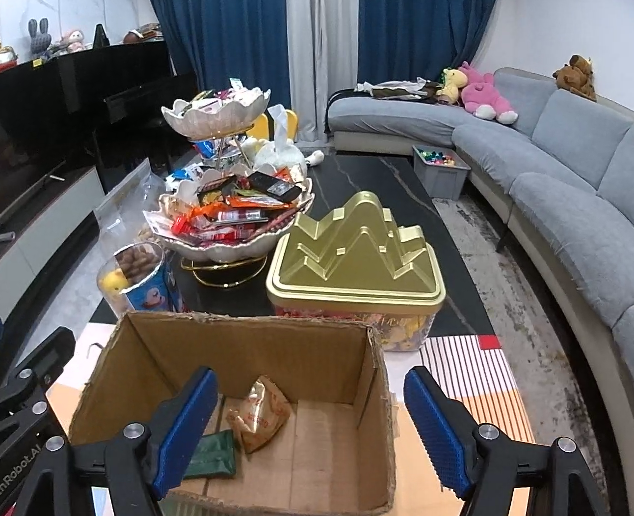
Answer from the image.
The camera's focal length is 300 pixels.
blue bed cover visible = nope
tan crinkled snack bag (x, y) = 260,415
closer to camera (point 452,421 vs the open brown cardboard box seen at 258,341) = point 452,421
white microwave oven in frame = nope
